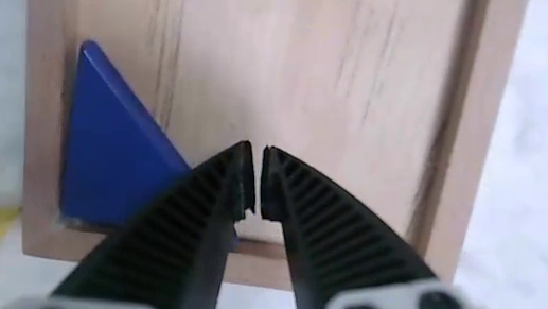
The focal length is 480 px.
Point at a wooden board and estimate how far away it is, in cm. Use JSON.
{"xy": [316, 0], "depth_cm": 13.0}
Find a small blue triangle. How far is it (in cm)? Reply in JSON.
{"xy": [123, 160], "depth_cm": 13.4}
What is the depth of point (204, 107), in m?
0.136
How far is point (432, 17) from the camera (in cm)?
13.1
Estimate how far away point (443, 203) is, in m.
0.140
